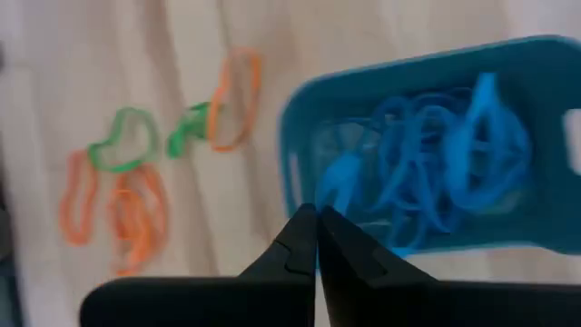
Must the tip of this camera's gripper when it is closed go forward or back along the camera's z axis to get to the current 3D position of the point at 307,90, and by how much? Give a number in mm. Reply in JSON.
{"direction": "forward", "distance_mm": 46}

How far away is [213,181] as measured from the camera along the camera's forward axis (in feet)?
0.741

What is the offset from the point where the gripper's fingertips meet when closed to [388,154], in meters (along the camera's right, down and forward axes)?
(0.049, -0.025, 0.069)

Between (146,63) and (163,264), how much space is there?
0.163 meters

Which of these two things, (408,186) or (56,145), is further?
(56,145)

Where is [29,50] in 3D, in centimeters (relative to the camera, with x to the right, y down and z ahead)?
(-23.1, -10.1, 25.8)

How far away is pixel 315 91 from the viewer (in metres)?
0.159

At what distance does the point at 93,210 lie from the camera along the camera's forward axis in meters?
0.244

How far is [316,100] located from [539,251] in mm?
172

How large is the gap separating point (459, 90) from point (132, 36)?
0.818 feet

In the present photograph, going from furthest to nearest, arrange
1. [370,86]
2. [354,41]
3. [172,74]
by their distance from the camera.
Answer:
1. [172,74]
2. [354,41]
3. [370,86]

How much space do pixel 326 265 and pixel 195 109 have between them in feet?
0.590

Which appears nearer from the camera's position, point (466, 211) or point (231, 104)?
point (466, 211)

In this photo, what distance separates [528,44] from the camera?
0.137 m

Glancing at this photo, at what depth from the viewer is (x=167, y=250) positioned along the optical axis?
23.2cm

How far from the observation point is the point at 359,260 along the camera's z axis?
0.066 meters

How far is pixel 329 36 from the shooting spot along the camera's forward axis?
0.696 ft

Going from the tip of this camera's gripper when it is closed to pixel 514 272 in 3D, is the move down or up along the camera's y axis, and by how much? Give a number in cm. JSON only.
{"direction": "down", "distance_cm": 5.1}

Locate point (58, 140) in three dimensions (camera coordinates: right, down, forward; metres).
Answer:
(-0.200, -0.021, 0.251)

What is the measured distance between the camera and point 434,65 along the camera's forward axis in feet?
0.489

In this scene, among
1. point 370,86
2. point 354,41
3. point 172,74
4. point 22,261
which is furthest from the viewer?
point 22,261

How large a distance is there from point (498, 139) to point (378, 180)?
0.240 ft

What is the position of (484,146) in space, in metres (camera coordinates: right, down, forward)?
(0.117, -0.011, 0.176)

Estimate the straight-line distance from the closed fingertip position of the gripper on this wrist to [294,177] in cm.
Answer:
6.2

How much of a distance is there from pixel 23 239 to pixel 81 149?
0.098m

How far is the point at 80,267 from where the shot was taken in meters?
0.246

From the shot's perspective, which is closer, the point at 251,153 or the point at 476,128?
the point at 476,128
